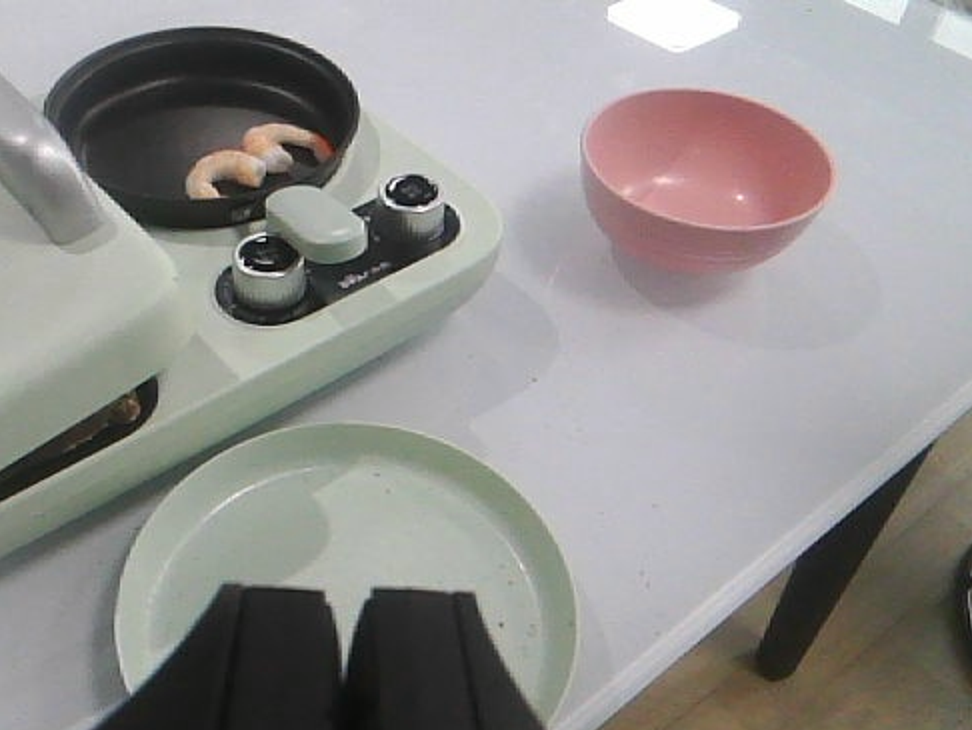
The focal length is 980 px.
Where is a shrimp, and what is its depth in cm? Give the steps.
Location: (225, 165)
Edge pixels: (184, 182), (261, 162)
Size in pixels = √((261 − 184)² + (182 − 162)²) = 80 px
Actual size ≈ 4.2 cm
Depth = focal length × actual size ÷ size in pixels = 980 × 4.2 ÷ 80 = 51.5 cm
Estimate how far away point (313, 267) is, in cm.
46.2
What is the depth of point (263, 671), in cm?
9.7
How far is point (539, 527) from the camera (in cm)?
42.4
